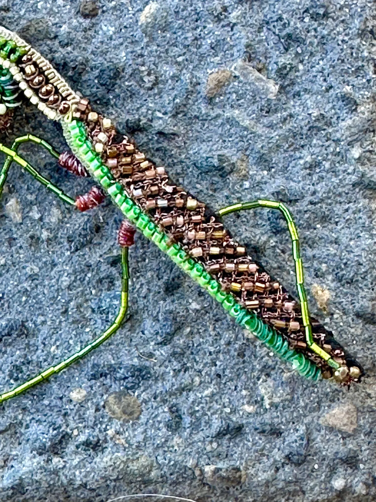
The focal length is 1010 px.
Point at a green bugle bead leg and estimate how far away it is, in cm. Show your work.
Location: (297, 264)
Opposite edges: (260, 199), (334, 368)
Size in pixels = √((334 - 260)² + (368 - 199)²) = 184 px
True size ≈ 2.9 cm
Depth = focal length · true size / size in pixels = 1010 · 2.9 / 184 = 15.9 cm
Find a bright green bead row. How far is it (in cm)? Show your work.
Location: (181, 255)
Opposite edges: (63, 124), (317, 379)
Size in pixels = √((317 - 63)² + (379 - 124)²) = 360 px
True size ≈ 5.5 cm
Depth = focal length · true size / size in pixels = 1010 · 5.5 / 360 = 15.4 cm
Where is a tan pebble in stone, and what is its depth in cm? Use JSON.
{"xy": [341, 418], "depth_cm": 16.3}
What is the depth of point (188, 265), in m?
0.155
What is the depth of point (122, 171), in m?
0.154
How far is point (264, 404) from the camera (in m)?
0.163
